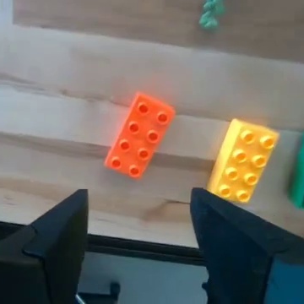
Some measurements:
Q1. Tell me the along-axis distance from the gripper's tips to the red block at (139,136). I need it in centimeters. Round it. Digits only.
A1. 11

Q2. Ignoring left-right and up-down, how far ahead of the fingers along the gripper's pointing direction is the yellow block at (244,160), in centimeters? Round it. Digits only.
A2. 10

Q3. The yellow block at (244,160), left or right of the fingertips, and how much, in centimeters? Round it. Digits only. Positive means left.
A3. -9

